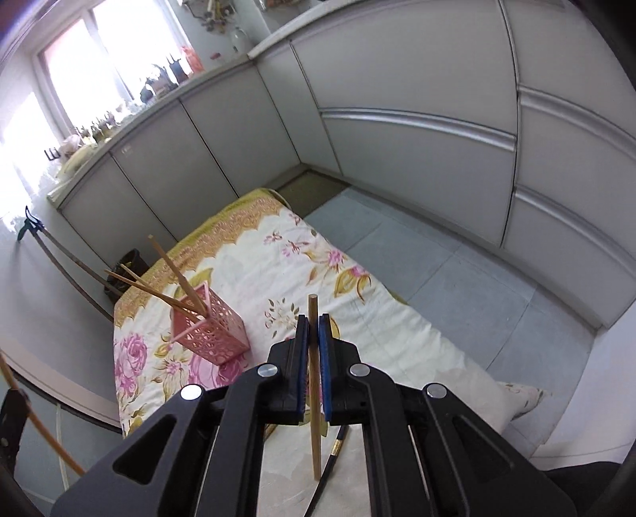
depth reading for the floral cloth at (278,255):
46.4 centimeters
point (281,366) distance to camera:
8.7 centimeters
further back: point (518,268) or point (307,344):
Point (518,268)
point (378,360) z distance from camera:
26.7 centimeters
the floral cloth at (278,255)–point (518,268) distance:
65.6 centimeters
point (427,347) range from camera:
25.2 centimeters
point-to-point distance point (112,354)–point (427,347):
99.6 centimeters
